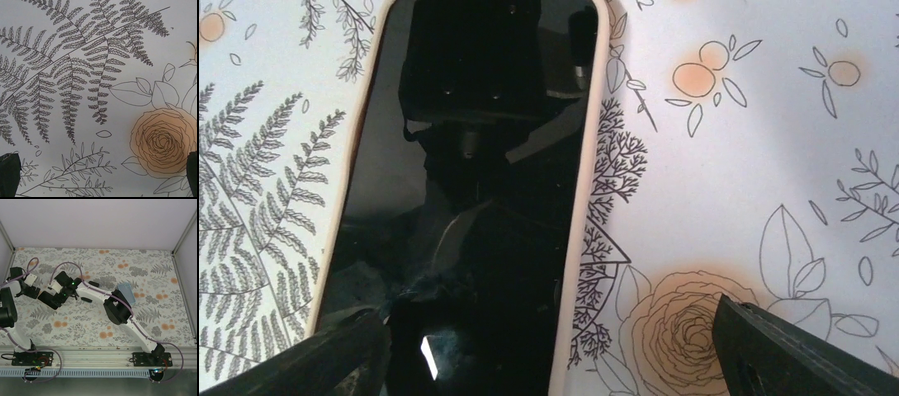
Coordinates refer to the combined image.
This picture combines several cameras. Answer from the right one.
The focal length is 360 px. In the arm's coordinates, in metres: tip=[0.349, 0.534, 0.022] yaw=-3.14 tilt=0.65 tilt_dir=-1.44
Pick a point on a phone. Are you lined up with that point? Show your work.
Phone: pixel (471, 248)
Going straight down, the gripper lands at: (558, 326)
Error right in the picture ≈ -0.025 m
Error up in the picture ≈ 0.021 m
Picture right, in the arm's axes = (cos(yaw), sin(yaw)) = (cos(-3.14), sin(-3.14)) = (-1.000, -0.002)
Picture up, in the arm's axes = (-sin(yaw), cos(yaw)) = (0.002, -1.000)
Move = error right × picture right + error up × picture up = -0.025 × (-1.000, -0.002) + 0.021 × (0.002, -1.000) = (0.025, -0.021) m
New position = tip + move = (0.349, 0.534) + (0.025, -0.021) = (0.374, 0.513) m
Distance to move = √(0.025² + (-0.021)²) = 0.033 m
Lined up (within 0.02 m)? 0.033 ≥ 0.02, so no
